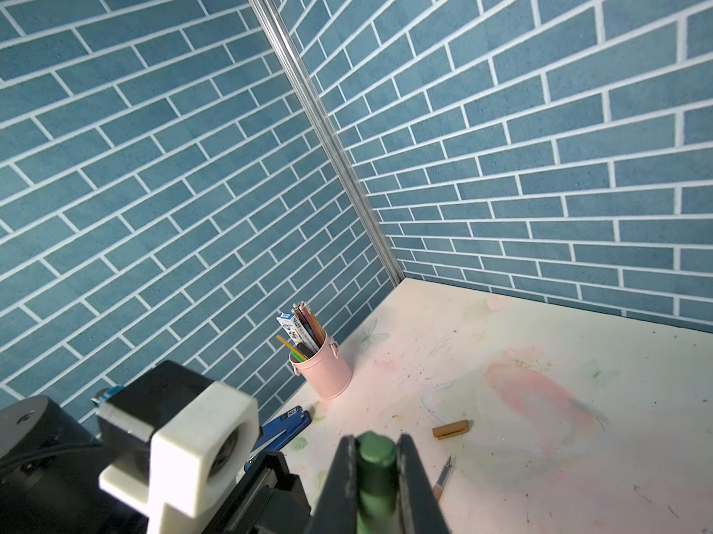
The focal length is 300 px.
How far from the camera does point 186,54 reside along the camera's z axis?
1.984 feet

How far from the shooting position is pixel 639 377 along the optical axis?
394mm

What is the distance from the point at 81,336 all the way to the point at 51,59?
0.422 meters

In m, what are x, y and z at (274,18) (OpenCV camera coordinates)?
(-0.173, -0.493, 0.666)

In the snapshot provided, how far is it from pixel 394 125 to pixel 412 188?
0.133m

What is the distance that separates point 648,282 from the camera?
0.428 metres

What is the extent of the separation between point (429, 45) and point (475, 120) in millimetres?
127

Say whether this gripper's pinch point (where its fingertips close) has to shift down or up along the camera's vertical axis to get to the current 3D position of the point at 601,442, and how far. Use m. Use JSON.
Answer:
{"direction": "down", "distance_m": 0.154}

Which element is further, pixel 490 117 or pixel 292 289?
pixel 292 289

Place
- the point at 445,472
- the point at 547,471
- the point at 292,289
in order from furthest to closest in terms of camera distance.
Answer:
the point at 292,289, the point at 445,472, the point at 547,471

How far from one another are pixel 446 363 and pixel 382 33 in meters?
0.557

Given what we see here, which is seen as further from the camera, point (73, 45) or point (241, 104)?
point (241, 104)

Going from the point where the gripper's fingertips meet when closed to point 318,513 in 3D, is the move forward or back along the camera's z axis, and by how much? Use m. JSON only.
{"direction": "back", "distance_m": 0.029}

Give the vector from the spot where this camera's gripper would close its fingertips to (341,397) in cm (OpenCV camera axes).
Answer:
(-3.5, 20.9, 54.6)

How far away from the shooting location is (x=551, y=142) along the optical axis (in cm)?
41.8

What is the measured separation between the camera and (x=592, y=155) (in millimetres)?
390

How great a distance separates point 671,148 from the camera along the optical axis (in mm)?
331

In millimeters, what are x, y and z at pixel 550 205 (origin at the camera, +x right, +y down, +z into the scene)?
(311, -91, 471)

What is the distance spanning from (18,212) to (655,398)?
37.70 inches

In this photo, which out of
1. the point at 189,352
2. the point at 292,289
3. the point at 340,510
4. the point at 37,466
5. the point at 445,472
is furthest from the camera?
the point at 292,289

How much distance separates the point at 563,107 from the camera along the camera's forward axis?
0.386 metres

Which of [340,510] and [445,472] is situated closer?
[340,510]

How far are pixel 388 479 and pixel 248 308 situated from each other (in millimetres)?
676

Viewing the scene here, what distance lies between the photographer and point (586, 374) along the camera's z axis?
0.431 metres

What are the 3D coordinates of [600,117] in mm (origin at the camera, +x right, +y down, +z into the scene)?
(301, -172, 363)

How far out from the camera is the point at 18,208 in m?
0.499

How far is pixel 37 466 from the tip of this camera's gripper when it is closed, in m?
0.156
